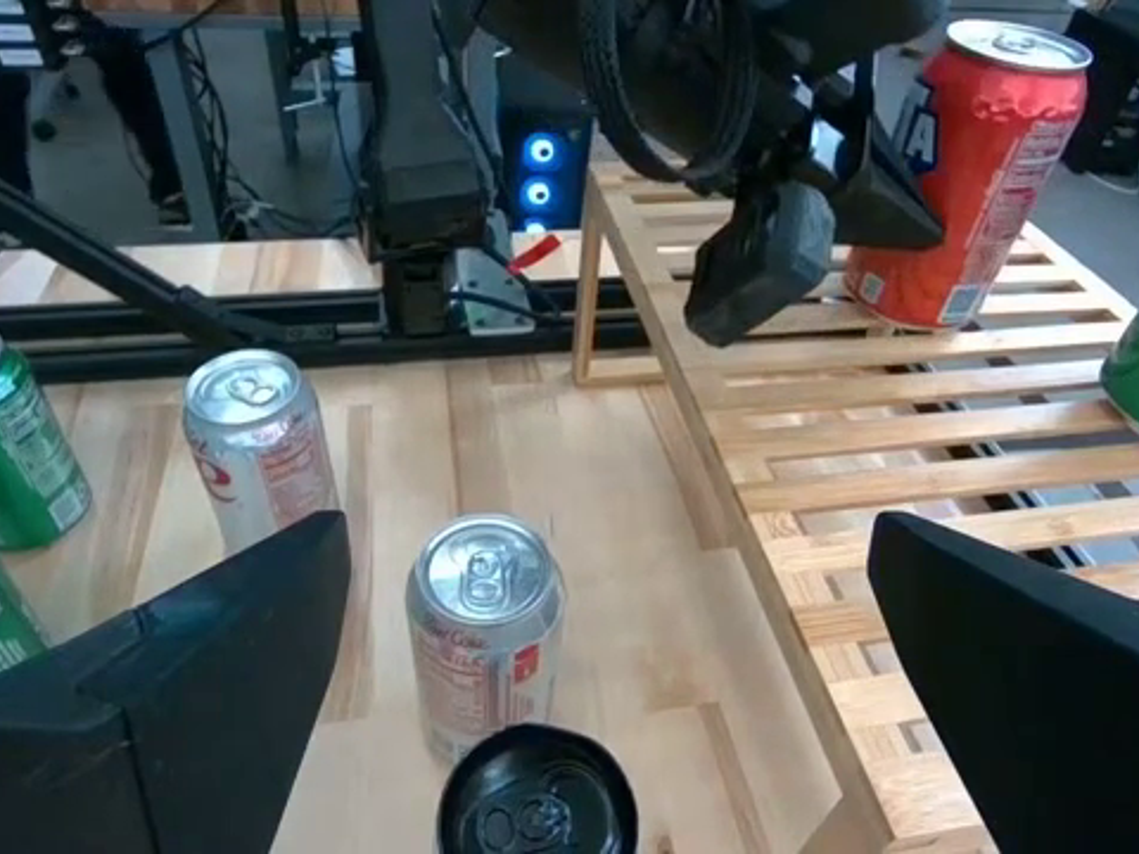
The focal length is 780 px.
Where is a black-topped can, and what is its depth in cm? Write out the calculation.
Location: (539, 798)
Edge pixels: (444, 788), (630, 788)
Apparent span = 630 − 444 = 186 px
Physical span ≈ 5.1 cm
Distance from the camera = focal length × physical span ÷ apparent span = 780 × 5.1 ÷ 186 = 21.4 cm
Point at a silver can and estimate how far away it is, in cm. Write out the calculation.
Location: (485, 596)
Edge pixels: (414, 644), (560, 624)
Apparent span = √((560 − 414)² + (644 − 624)²) = 147 px
Physical span ≈ 5.9 cm
Distance from the camera = focal length × physical span ÷ apparent span = 780 × 5.9 ÷ 147 = 31.3 cm
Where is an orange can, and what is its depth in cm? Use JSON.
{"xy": [993, 110], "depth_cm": 30.0}
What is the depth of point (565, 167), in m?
1.91
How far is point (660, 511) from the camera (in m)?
0.50
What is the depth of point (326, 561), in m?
0.10
